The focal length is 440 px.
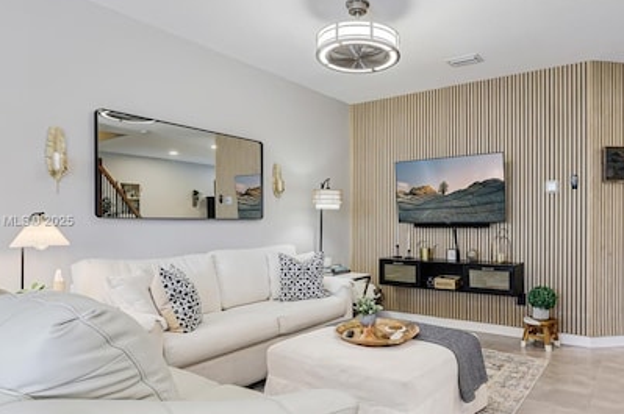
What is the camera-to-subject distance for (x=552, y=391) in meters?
2.83

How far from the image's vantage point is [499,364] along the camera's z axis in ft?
11.2

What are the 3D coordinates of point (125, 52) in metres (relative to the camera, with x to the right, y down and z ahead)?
(-1.40, -1.19, 3.67)

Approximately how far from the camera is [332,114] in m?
5.60

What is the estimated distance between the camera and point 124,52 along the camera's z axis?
367 cm

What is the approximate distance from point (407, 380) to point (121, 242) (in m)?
2.55

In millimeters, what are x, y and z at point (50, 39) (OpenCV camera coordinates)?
(-1730, -1127, 3303)

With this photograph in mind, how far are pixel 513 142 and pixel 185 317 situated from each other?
11.8 ft

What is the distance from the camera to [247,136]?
4560 mm

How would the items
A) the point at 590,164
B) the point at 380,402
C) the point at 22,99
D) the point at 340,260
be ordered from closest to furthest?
1. the point at 380,402
2. the point at 22,99
3. the point at 590,164
4. the point at 340,260

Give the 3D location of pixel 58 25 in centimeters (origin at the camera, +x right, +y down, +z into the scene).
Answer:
(-170, -124, 334)

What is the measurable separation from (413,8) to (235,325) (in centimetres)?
261

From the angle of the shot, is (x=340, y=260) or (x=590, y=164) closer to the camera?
(x=590, y=164)

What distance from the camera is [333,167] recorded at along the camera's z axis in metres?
5.61

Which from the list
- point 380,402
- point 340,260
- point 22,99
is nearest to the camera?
point 380,402

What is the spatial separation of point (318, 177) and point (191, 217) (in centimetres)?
179

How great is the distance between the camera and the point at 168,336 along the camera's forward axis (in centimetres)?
284

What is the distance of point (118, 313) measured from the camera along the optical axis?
1.11 m

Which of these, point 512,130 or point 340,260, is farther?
point 340,260

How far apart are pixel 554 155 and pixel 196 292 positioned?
3572mm

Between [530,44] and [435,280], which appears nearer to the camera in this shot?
[530,44]

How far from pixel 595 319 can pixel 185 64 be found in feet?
14.6

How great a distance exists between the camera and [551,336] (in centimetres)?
384
